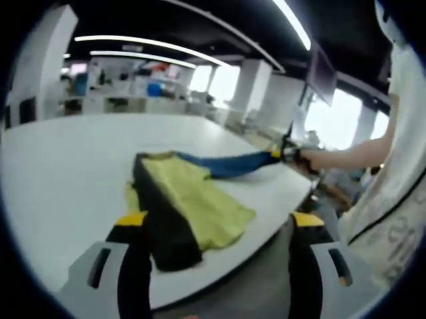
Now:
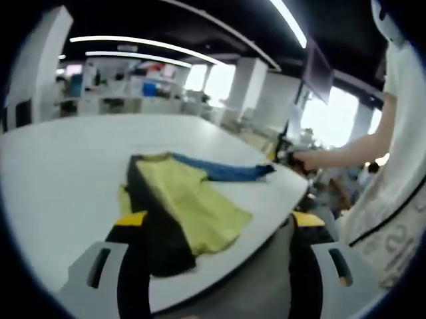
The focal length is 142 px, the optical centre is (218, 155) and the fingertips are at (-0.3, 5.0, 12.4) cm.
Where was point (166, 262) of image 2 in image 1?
[170, 258]
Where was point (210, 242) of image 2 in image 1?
[216, 238]
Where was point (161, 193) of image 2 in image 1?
[167, 189]
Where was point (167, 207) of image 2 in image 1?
[174, 203]
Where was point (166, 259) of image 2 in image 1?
[170, 256]
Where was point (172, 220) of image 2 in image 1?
[178, 215]
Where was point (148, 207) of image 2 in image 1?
[155, 203]
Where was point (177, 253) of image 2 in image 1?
[182, 248]
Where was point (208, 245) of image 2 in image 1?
[214, 241]
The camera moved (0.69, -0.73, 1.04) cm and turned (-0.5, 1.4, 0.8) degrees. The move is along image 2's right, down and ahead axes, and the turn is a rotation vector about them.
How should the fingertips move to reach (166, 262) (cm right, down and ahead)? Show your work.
Same point in image 1: (170, 258)
Lens distortion: too large to triangulate
Depth ≈ 18.1 cm
Right of the camera ≈ -9.1 cm
Down from the camera ≈ 18.6 cm
From the fingertips = (right, down, depth) − fingertips = (-9.1, 18.6, 18.1) − (-0.3, 5.0, 12.4) = (-8.8, 13.6, 5.7) cm
Would the fingertips close on that exact spot? no
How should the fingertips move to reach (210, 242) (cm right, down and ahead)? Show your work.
Same point in image 1: (216, 238)
Lens distortion: too large to triangulate
Depth ≈ 26.8 cm
Right of the camera ≈ -1.8 cm
Down from the camera ≈ 19.1 cm
From the fingertips = (right, down, depth) − fingertips = (-1.8, 19.1, 26.8) − (-0.3, 5.0, 12.4) = (-1.5, 14.1, 14.4) cm
Would the fingertips close on that exact spot? no
